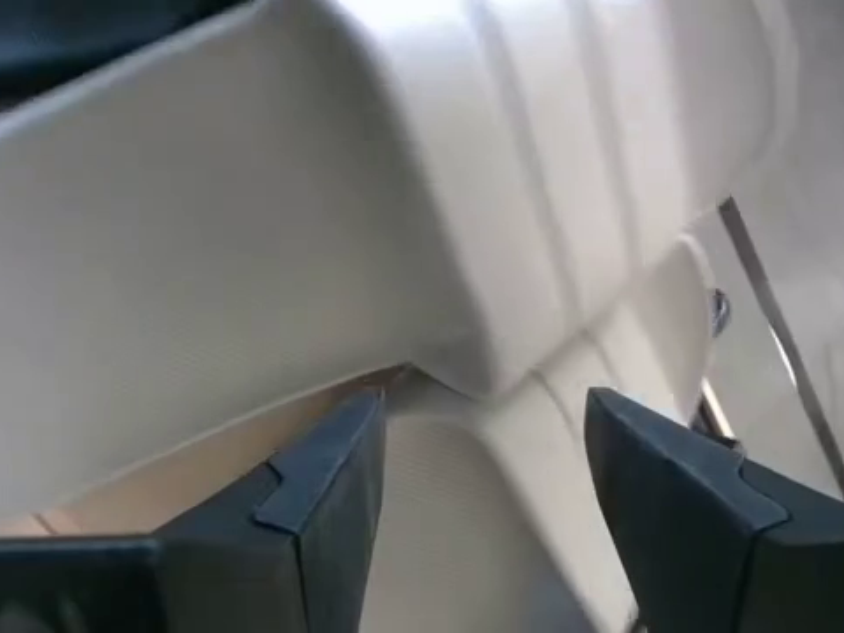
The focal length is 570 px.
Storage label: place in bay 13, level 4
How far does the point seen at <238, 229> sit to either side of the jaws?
left by 0.056 metres
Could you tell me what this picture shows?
It's a blurry close-up of large, smooth, cream-white curved surfaces with some grooved lines, seen past the dark jaws of a gripper.
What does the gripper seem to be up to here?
Its open jaws are close to some pale curved surfaces, but the exact task isn't clear.
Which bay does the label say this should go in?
Bay 13
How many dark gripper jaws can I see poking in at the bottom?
Two
